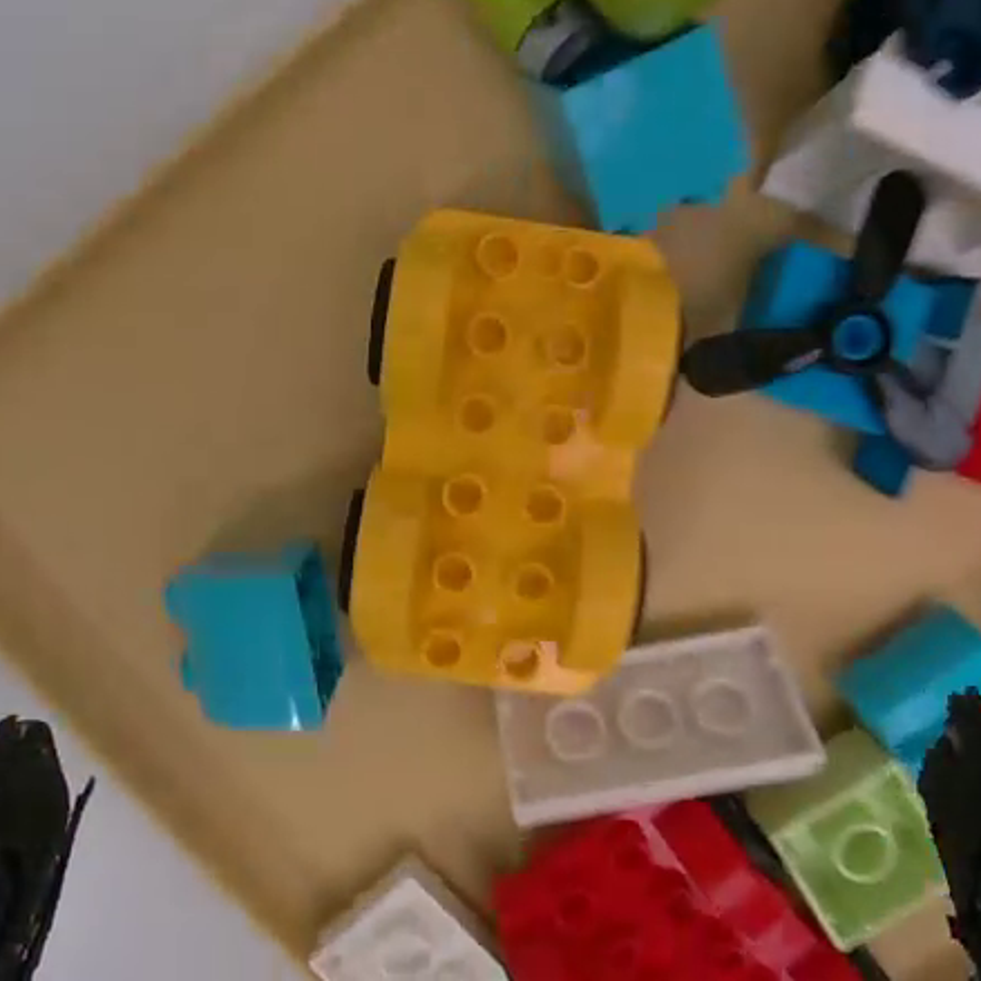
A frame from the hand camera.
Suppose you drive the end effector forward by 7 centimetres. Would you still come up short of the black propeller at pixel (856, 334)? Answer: yes
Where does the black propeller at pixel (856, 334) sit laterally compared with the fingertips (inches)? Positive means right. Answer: 3.0
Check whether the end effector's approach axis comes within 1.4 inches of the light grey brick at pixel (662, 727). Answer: no
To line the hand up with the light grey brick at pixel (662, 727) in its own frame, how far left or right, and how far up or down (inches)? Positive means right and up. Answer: (1.6, -2.6)
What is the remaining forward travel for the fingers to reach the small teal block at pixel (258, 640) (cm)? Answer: 7.3
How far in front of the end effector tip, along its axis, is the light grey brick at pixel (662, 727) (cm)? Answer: 7.5
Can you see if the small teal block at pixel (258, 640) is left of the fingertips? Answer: yes
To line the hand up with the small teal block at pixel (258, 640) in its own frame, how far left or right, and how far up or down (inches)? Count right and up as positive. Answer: (-1.8, -1.6)
